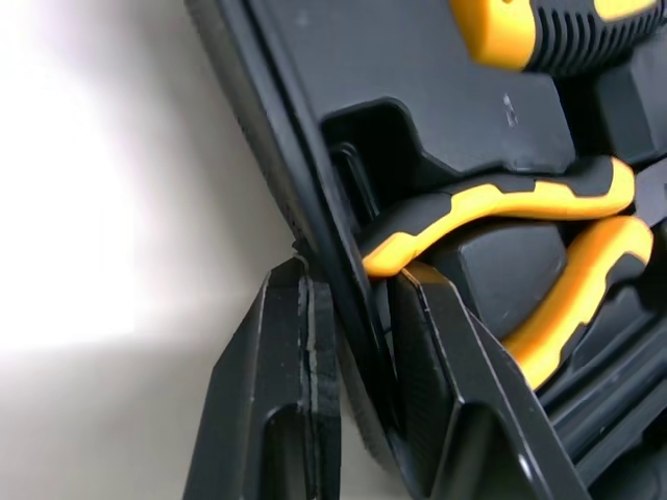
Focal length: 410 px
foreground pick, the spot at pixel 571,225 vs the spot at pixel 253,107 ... the spot at pixel 253,107
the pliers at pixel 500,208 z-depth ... 4 inches
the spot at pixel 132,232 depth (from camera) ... 4 inches
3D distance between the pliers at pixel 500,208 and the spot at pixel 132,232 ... 3 inches
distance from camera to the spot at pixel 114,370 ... 3 inches
